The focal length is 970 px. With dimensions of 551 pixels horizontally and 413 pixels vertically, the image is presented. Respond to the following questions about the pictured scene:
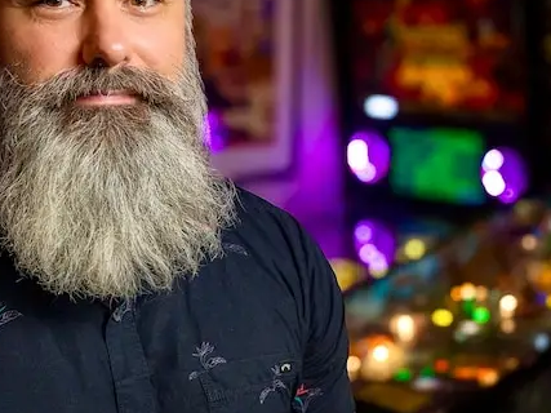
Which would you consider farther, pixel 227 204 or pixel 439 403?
pixel 439 403

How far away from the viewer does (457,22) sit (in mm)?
3708

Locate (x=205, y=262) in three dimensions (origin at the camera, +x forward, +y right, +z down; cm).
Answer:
(134, -10, 8)

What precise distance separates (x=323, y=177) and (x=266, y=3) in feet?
2.90

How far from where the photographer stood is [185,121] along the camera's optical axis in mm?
1280

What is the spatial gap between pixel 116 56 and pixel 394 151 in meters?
2.96

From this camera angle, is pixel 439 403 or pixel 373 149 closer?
pixel 439 403

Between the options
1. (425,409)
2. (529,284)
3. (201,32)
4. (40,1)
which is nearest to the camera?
(40,1)

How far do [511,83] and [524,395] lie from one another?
1.62 meters

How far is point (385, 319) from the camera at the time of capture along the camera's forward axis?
106 inches

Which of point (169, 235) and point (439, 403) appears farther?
point (439, 403)

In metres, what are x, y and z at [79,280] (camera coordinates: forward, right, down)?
(1.19, -0.24, 0.09)

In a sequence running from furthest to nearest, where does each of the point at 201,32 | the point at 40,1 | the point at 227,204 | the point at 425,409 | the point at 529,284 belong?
1. the point at 201,32
2. the point at 529,284
3. the point at 425,409
4. the point at 227,204
5. the point at 40,1

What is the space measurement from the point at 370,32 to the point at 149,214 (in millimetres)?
2945

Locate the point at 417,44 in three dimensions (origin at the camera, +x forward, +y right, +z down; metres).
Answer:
(3.87, 0.56, -0.64)

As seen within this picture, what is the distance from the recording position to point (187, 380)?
4.03 ft

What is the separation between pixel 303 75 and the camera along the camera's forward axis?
429cm

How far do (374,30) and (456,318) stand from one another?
1713mm

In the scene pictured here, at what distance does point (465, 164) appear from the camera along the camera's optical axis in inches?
148

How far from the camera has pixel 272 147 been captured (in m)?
4.15

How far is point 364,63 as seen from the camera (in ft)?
13.5

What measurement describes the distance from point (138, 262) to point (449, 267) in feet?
6.27

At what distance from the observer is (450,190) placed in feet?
12.6
